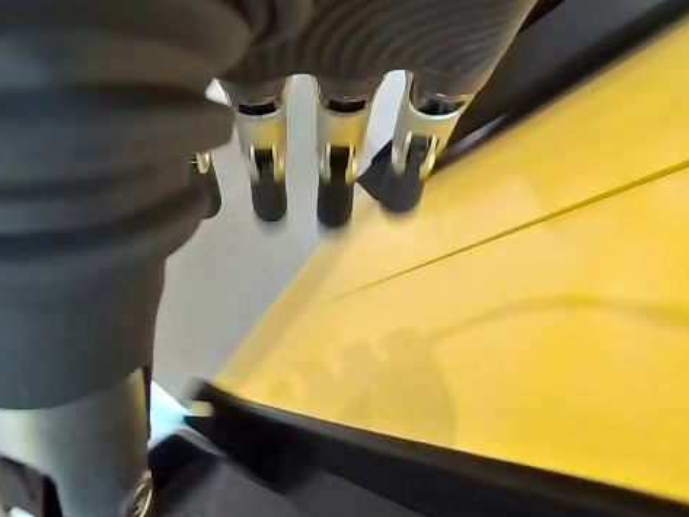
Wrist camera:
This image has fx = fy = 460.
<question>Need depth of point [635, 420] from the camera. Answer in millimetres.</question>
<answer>around 190 mm</answer>
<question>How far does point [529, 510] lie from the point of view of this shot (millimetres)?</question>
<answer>around 125 mm</answer>
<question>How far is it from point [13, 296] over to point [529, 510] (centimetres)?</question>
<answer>around 13.0 cm</answer>
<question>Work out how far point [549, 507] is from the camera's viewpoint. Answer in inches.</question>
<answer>around 4.7 in</answer>
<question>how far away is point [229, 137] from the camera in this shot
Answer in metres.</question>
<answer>around 0.069 m</answer>
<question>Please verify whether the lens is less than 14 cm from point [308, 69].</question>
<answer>yes</answer>
